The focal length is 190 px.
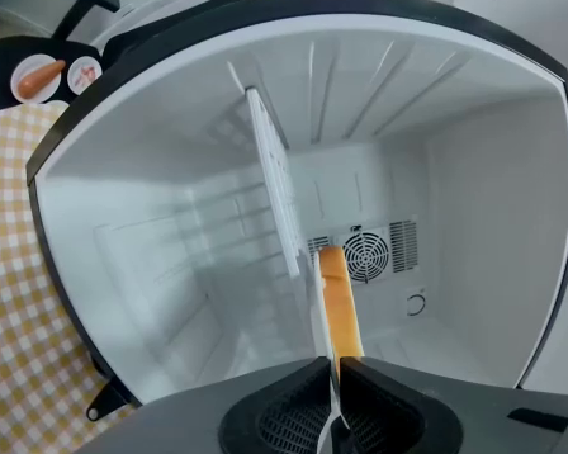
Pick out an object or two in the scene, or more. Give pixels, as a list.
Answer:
- thin plate (320, 302)

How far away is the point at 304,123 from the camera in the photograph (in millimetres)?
175

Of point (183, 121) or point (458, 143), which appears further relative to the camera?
point (458, 143)

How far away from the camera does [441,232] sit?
0.24 metres

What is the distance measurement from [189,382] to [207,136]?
0.26 m

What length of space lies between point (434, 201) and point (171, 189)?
383 millimetres

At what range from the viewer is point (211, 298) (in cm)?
28.9

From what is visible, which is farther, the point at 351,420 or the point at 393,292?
the point at 393,292

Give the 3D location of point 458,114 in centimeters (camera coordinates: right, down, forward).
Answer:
(17.0, -13.0, 14.0)

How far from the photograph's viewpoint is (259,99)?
0.11 metres

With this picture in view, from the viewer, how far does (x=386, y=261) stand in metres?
0.27

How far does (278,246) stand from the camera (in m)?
0.29

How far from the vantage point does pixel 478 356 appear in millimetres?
141

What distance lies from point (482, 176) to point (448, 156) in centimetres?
6.2

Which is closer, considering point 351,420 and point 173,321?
point 351,420

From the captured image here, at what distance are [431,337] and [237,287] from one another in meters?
0.36

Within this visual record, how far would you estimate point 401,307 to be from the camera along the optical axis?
0.922 feet

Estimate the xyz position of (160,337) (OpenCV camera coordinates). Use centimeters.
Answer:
(-14.1, 11.1, 17.8)
